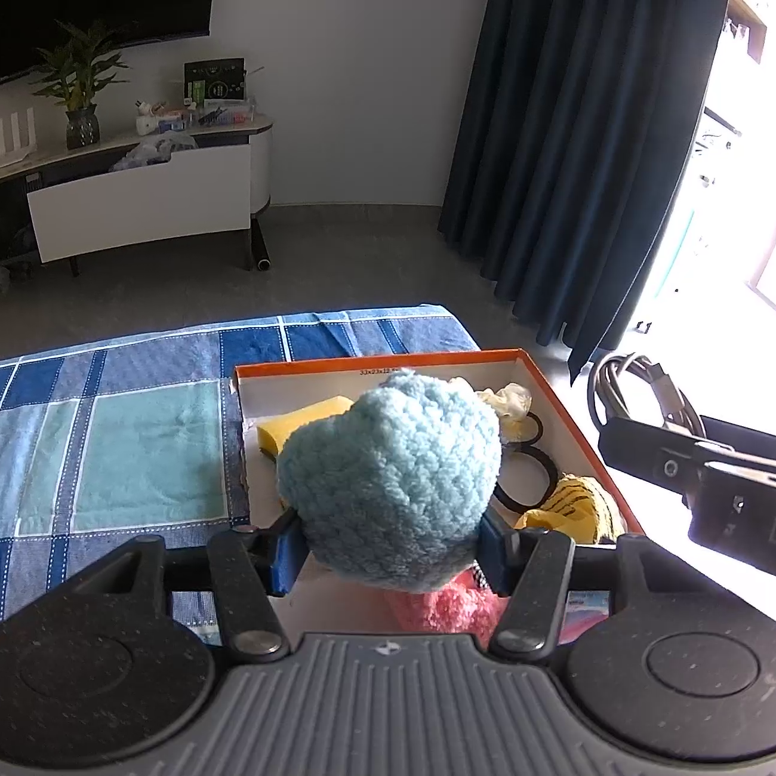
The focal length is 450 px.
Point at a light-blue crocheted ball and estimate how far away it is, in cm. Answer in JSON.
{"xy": [389, 477], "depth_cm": 10.7}
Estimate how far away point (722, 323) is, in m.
1.558
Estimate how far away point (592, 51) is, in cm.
71.1
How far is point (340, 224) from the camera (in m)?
1.496
